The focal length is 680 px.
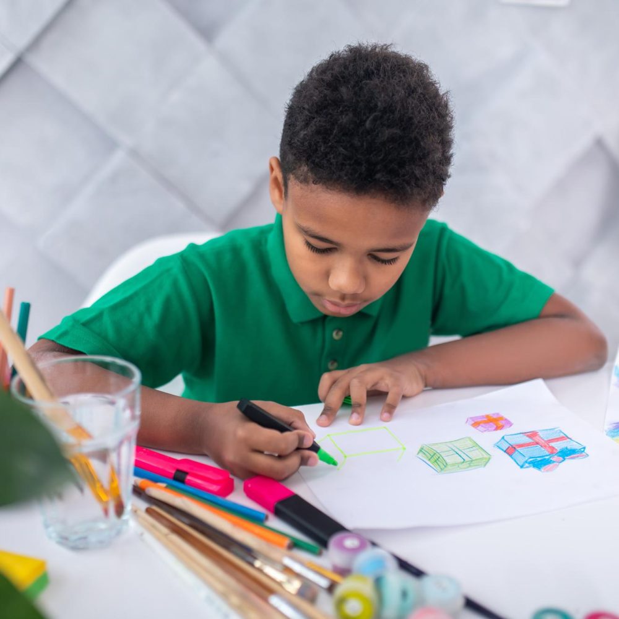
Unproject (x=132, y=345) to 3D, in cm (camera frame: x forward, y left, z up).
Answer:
(65, 17, -3)

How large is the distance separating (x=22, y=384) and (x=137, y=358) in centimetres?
31

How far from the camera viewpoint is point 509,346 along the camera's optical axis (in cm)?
72

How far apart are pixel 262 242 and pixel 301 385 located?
172mm

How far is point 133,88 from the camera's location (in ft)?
3.95

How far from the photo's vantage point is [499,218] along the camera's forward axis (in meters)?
1.49

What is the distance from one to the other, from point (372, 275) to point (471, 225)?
92cm

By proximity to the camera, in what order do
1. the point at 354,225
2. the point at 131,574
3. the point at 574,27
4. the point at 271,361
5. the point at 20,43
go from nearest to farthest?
the point at 131,574
the point at 354,225
the point at 271,361
the point at 20,43
the point at 574,27

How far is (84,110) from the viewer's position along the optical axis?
1.20m

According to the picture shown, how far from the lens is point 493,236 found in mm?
1498

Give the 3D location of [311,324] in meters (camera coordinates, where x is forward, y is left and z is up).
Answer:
(0.76, 0.00, -0.02)

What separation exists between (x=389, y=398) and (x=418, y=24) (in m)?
0.96

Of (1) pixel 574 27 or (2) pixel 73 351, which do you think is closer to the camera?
(2) pixel 73 351

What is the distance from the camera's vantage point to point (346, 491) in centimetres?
46

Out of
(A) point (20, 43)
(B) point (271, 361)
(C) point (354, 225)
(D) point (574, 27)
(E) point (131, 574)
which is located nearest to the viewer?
(E) point (131, 574)

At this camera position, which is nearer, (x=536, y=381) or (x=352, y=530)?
(x=352, y=530)

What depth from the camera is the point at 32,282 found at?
1292mm

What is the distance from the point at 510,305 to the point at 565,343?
0.09 meters

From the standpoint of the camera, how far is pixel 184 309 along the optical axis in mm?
697

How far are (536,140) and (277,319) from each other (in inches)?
37.3

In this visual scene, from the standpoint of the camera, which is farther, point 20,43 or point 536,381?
point 20,43

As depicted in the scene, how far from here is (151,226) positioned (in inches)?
51.3

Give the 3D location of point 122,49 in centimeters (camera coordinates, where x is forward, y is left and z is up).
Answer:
(118, 33, 45)
